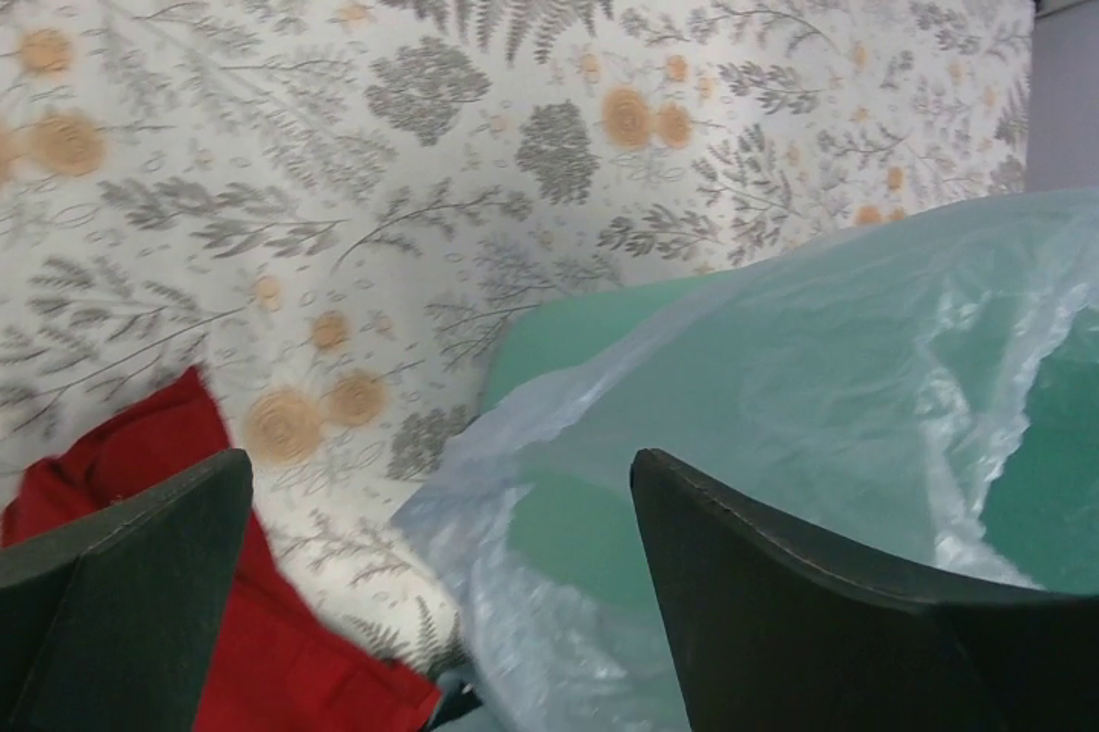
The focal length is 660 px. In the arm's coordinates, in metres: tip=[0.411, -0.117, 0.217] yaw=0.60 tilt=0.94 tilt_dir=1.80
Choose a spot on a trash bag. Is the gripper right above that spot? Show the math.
Trash bag: pixel (835, 374)
Where the gripper would land: (267, 403)
Offset right in the picture ≈ 0.102 m
Offset up in the picture ≈ 0.018 m
Picture right, in the arm's axes = (cos(yaw), sin(yaw)) = (cos(0.60), sin(0.60)) = (0.825, 0.565)
Picture up, in the arm's axes = (-sin(yaw), cos(yaw)) = (-0.565, 0.825)
Move = offset right × picture right + offset up × picture up = 0.102 × (0.825, 0.565) + 0.018 × (-0.565, 0.825) = (0.074, 0.072) m
Target = tip + move = (0.411, -0.117) + (0.074, 0.072) = (0.485, -0.045) m
Length of the move = √(0.074² + 0.072²) = 0.103 m
Lined up (within 0.02 m)? 0.103 ≥ 0.02, so no
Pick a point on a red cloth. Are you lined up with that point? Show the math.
Red cloth: pixel (296, 682)
Where the gripper would land: (267, 403)
Offset right in the picture ≈ 0.009 m
Offset up in the picture ≈ -0.135 m
Picture right, in the arm's axes = (cos(yaw), sin(yaw)) = (cos(0.60), sin(0.60)) = (0.825, 0.565)
Picture up, in the arm's axes = (-sin(yaw), cos(yaw)) = (-0.565, 0.825)
Move = offset right × picture right + offset up × picture up = 0.009 × (0.825, 0.565) + (-0.135) × (-0.565, 0.825) = (0.084, -0.106) m
Target = tip + move = (0.411, -0.117) + (0.084, -0.106) = (0.495, -0.223) m
Length of the move = √(0.084² + (-0.106)²) = 0.135 m
Lined up (within 0.02 m)? 0.135 ≥ 0.02, so no
